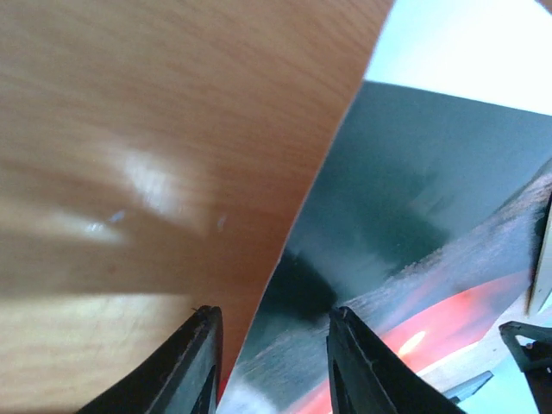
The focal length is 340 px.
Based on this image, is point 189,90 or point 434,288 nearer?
point 189,90

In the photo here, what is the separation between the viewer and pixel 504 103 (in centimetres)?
12.1

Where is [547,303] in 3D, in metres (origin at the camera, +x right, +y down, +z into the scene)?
(0.386, 0.139, 0.471)

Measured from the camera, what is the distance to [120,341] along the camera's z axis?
0.10 m

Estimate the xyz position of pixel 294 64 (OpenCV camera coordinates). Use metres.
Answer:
(0.005, -0.031, 0.073)

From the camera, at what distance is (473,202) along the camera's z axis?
158 millimetres

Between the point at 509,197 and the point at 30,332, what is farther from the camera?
the point at 509,197

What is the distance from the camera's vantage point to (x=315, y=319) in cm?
14.9

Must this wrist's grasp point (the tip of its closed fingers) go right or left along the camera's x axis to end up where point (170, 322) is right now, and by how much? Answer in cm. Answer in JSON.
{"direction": "left", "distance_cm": 3.2}

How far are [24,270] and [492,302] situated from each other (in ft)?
1.21

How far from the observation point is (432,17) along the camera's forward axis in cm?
8.3

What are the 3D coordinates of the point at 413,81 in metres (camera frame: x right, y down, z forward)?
(0.039, -0.034, 0.093)

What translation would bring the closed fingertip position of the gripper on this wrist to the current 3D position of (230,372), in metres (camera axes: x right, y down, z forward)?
(-0.018, 0.036, 0.044)

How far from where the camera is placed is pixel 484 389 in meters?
0.79

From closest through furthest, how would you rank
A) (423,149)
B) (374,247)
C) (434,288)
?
(423,149) → (374,247) → (434,288)

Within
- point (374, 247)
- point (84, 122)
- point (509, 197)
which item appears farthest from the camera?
point (509, 197)

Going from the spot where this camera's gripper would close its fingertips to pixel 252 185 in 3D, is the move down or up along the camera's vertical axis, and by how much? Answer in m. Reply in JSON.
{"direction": "up", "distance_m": 0.039}

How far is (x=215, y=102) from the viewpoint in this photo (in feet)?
0.23

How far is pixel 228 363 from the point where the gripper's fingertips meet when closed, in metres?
0.05

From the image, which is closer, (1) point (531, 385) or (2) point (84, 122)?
(2) point (84, 122)

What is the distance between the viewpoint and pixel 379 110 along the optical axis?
93 mm

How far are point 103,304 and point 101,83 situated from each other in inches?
2.21

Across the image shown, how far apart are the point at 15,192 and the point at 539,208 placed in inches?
10.57

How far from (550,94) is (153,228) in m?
0.16

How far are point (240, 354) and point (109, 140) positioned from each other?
10.3 cm

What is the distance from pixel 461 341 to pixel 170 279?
370mm

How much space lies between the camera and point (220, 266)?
0.326ft
